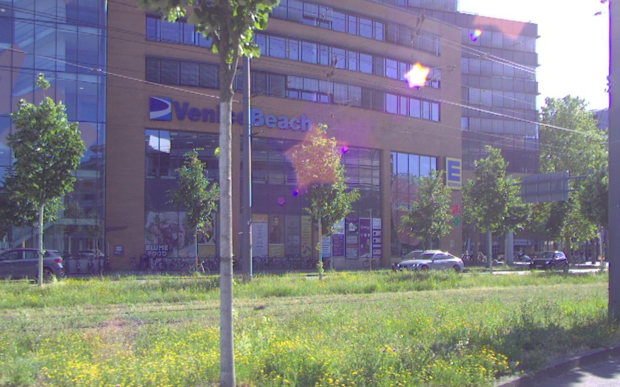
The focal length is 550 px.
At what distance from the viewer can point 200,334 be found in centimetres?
818

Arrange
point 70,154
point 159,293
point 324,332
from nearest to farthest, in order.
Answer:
point 324,332 → point 159,293 → point 70,154

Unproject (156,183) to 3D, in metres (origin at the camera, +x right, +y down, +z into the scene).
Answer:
(-11.81, -0.73, 40.96)

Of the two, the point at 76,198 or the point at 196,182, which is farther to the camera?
the point at 76,198

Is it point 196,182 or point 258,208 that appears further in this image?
point 258,208

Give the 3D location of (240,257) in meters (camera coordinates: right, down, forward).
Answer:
(-5.68, 4.95, 43.50)

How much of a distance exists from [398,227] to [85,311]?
43.1m

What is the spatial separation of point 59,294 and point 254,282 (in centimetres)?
655

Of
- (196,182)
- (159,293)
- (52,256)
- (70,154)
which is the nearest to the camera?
(159,293)

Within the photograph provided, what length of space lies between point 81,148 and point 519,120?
5748 centimetres

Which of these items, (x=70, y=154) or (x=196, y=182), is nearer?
(x=70, y=154)

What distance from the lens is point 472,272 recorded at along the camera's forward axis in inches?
1018

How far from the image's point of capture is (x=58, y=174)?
55.4ft

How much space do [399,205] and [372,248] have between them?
508 cm

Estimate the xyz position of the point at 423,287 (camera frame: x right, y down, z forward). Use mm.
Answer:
(4010, 3272, 20115)

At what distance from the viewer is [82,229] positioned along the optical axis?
1377 inches

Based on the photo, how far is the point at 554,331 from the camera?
873 centimetres

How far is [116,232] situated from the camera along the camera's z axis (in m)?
39.1

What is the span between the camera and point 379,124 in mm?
51820

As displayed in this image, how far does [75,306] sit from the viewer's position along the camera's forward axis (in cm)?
1279

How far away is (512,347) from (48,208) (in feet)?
86.3

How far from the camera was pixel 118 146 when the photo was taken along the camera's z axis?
39.8m

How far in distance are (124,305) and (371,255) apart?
35.9m
